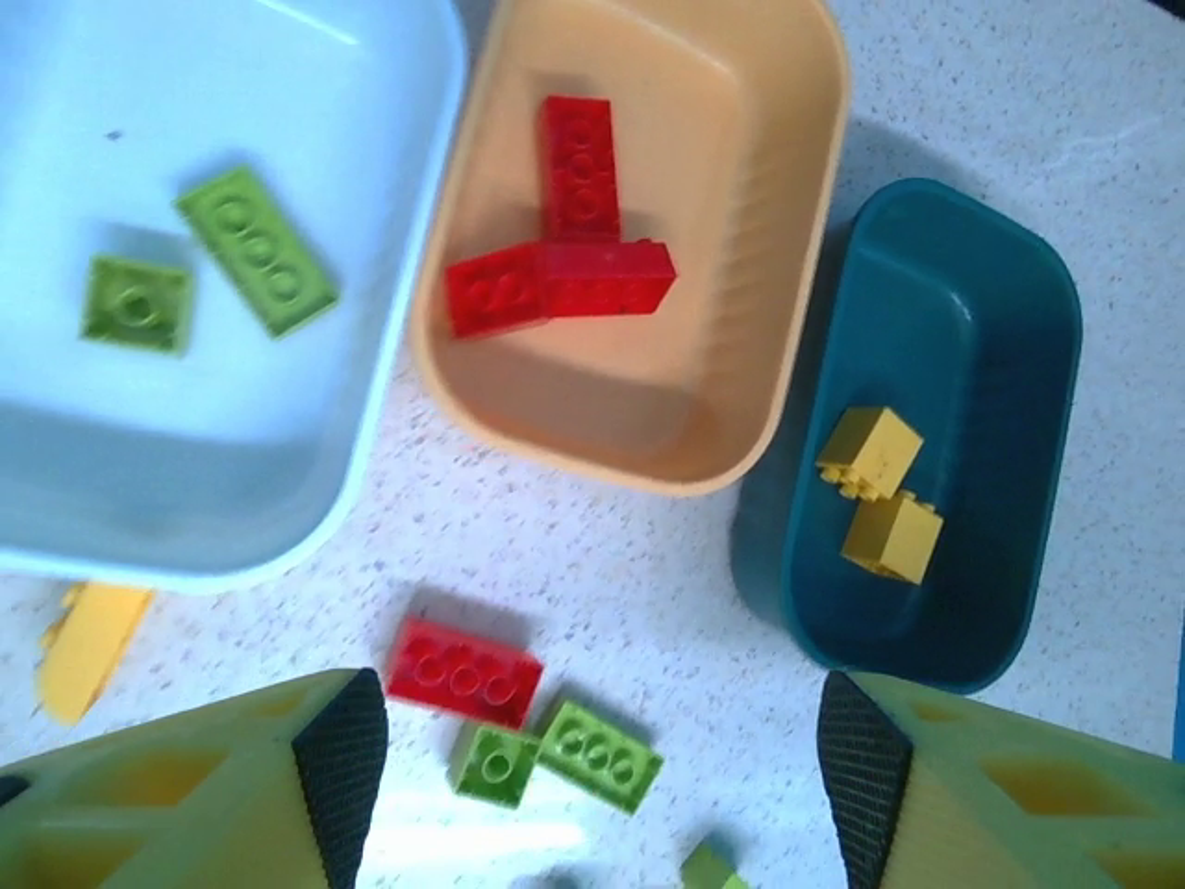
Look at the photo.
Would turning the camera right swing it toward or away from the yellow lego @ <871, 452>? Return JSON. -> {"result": "toward"}
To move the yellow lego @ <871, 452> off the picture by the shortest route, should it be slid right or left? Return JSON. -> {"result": "right"}
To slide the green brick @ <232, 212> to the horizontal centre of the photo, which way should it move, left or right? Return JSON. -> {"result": "right"}
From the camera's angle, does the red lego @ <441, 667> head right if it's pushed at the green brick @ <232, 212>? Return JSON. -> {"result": "no"}
